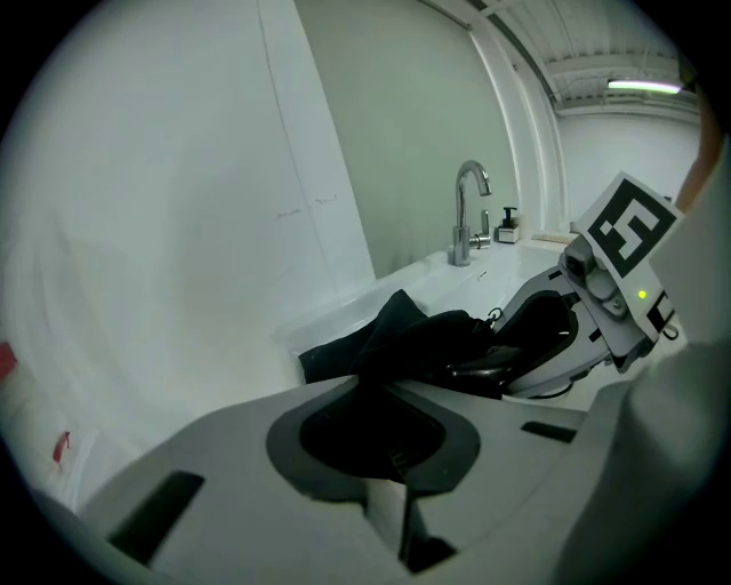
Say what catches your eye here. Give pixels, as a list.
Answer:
- black cloth (400,338)

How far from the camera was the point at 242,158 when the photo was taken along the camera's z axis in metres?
0.20

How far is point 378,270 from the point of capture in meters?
0.54

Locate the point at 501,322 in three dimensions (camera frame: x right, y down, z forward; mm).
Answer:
(141, 33, 149)

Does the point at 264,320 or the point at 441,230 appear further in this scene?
the point at 441,230

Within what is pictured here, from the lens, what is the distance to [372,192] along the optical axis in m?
0.47

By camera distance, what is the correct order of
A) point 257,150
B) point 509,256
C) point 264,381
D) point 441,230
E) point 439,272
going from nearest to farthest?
point 257,150 < point 264,381 < point 439,272 < point 509,256 < point 441,230

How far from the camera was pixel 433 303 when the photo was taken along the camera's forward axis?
0.33 metres

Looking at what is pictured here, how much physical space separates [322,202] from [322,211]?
1.7cm

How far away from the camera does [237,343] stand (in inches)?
10.79

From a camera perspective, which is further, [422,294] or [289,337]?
[422,294]

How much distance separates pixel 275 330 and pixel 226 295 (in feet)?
0.36

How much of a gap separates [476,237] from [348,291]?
371 millimetres

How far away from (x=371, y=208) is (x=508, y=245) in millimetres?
528

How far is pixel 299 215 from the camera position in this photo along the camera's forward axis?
27.3 centimetres

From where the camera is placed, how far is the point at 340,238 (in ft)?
1.04

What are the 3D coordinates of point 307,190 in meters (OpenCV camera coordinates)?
(-0.099, -0.175, 0.267)

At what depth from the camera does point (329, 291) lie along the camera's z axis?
0.34 metres
